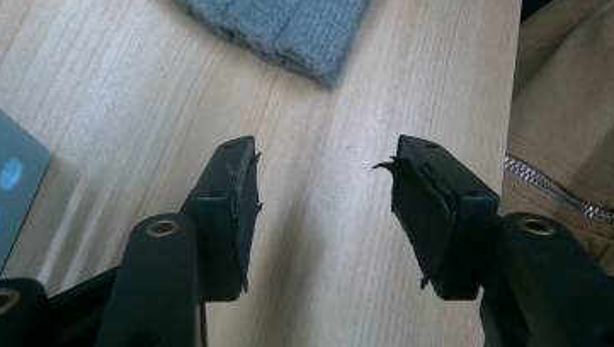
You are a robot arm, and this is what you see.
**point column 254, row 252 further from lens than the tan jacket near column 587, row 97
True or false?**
False.

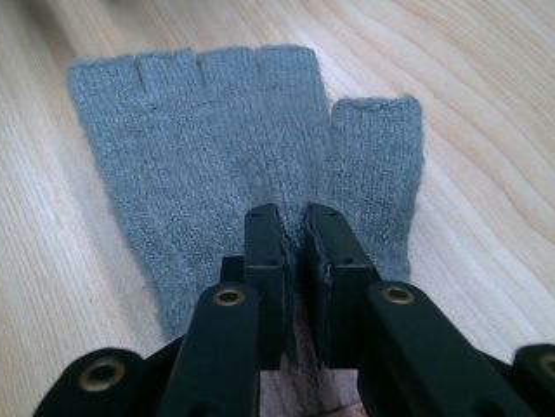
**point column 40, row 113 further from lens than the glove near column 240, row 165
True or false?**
True.

